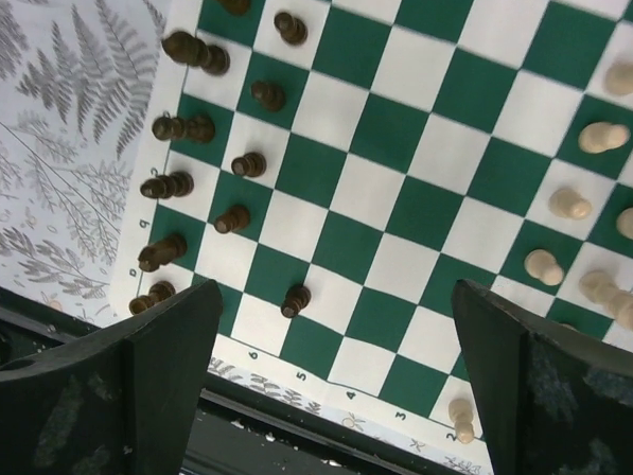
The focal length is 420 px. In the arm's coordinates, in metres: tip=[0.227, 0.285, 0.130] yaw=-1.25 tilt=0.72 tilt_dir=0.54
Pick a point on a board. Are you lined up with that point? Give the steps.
Board: at (420, 146)
Spot straight below the gripper: (370, 239)
Error right in the picture ≈ 0.029 m
Error up in the picture ≈ 0.056 m
Picture right, in the arm's axes = (cos(yaw), sin(yaw)) = (cos(-1.25), sin(-1.25)) = (0.315, -0.949)
Picture up, in the arm's axes = (-sin(yaw), cos(yaw)) = (0.949, 0.315)
Move = error right × picture right + error up × picture up = 0.029 × (0.315, -0.949) + 0.056 × (0.949, 0.315) = (0.062, -0.010) m
New position = tip + move = (0.227, 0.285) + (0.062, -0.010) = (0.289, 0.275) m
Distance to move = √(0.062² + (-0.010)²) = 0.063 m
Lined up (within 0.02 m)? 0.063 ≥ 0.02, so no
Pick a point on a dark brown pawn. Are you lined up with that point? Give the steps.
Dark brown pawn: at (293, 30)
Spot straight below the gripper: (370, 239)
Error right in the picture ≈ -0.038 m
Error up in the picture ≈ 0.117 m
Picture right, in the arm's axes = (cos(yaw), sin(yaw)) = (cos(-1.25), sin(-1.25)) = (0.315, -0.949)
Picture up, in the arm's axes = (-sin(yaw), cos(yaw)) = (0.949, 0.315)
Move = error right × picture right + error up × picture up = -0.038 × (0.315, -0.949) + 0.117 × (0.949, 0.315) = (0.099, 0.073) m
New position = tip + move = (0.227, 0.285) + (0.099, 0.073) = (0.326, 0.358) m
Distance to move = √(0.099² + 0.073²) = 0.123 m
Lined up (within 0.02 m)? 0.123 ≥ 0.02, so no
